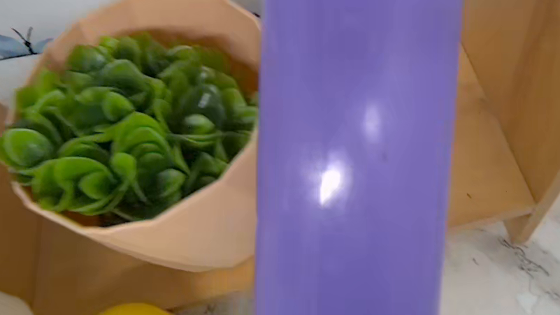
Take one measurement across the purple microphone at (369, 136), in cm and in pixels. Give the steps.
Physical size ~ 3.1 cm
Endpoints: (258, 132), (452, 140)
Apparent size = sqrt((452 - 258)**2 + (140 - 132)**2) = 194 px
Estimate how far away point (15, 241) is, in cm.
31.6
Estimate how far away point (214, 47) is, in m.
0.29
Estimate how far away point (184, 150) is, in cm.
22.2
